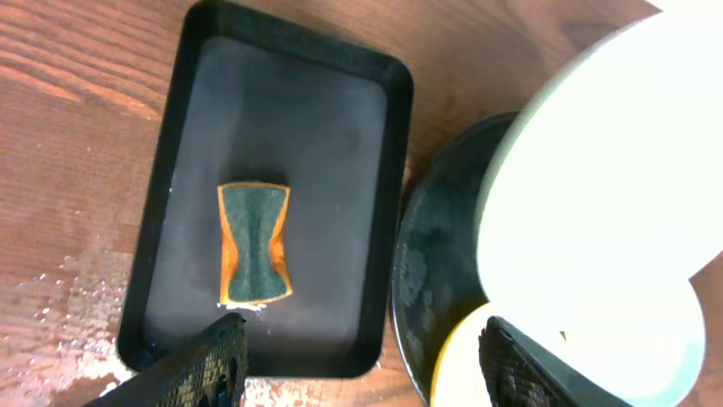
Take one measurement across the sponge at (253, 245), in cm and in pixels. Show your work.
Actual size ~ 4.7 cm
Edge pixels: (222, 246), (284, 245)
Apparent size = sqrt((284 - 222)**2 + (246 - 245)**2) = 62 px
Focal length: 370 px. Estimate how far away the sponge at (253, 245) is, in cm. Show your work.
Distance from the camera = focal length * actual size / apparent size = 370 * 4.7 / 62 = 28.0 cm
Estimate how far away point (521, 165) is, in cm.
17.8
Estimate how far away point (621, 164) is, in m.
0.20
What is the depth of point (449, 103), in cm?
38.6
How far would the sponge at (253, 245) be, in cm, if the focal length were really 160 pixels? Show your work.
Distance from the camera = focal length * actual size / apparent size = 160 * 4.7 / 62 = 12.1 cm
